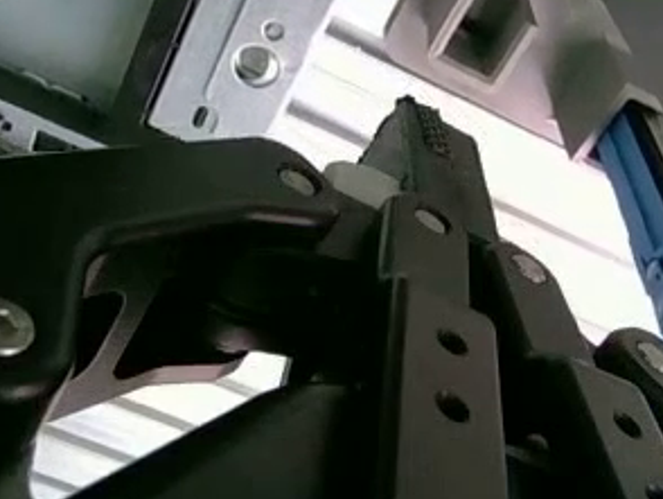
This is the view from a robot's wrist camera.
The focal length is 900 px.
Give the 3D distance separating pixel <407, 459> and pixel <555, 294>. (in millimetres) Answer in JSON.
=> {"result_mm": 55}
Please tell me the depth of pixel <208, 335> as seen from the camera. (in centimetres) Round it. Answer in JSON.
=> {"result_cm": 11}
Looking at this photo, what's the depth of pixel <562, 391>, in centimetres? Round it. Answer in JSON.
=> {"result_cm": 10}
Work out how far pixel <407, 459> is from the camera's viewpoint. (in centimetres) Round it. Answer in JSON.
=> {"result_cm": 8}
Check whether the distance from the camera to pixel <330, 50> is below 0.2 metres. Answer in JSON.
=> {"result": false}
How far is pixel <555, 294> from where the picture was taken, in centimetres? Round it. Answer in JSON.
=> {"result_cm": 12}
